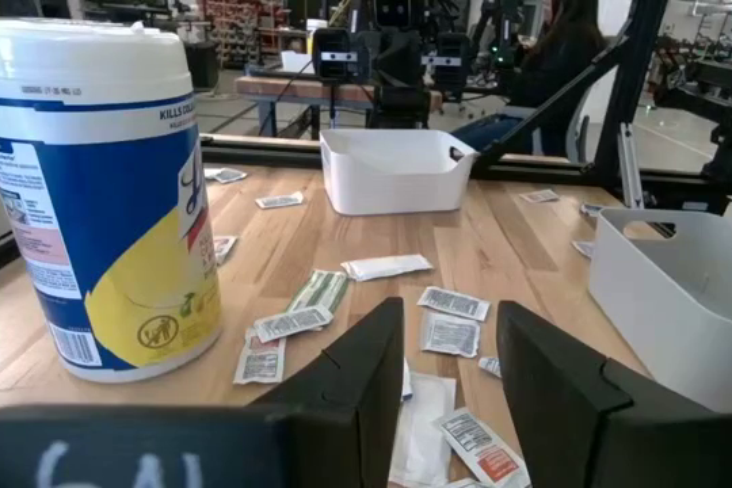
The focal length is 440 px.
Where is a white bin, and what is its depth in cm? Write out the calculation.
Position in the image: (418, 180)
Endpoints: (324, 172), (469, 172)
Size in pixels = 469 − 324 = 145 px
Actual size ≈ 19.0 cm
Distance from the camera = focal length × actual size ÷ size in pixels = 440 × 19.0 ÷ 145 = 57.7 cm
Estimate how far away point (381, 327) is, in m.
0.086
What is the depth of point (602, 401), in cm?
6.1
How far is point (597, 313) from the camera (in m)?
0.412
